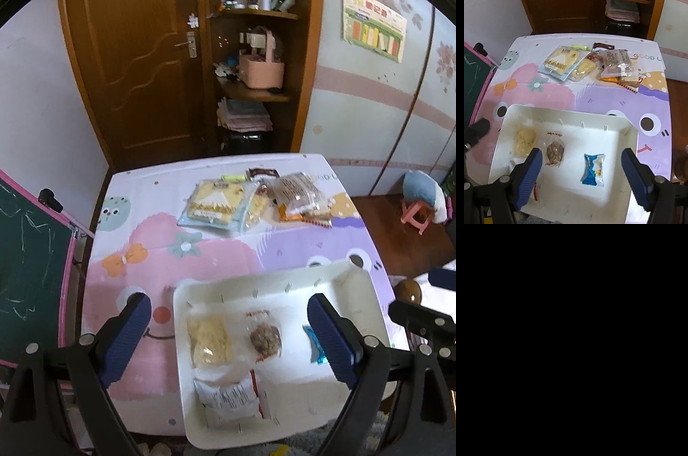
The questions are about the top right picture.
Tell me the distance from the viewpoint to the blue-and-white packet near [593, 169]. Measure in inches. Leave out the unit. 13
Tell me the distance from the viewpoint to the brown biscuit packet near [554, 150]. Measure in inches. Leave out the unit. 14
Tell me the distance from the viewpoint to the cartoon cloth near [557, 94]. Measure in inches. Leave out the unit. 17
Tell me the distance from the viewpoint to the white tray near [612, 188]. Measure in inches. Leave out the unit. 12
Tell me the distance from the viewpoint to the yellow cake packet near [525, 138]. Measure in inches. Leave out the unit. 14
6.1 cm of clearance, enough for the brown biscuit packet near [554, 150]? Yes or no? Yes
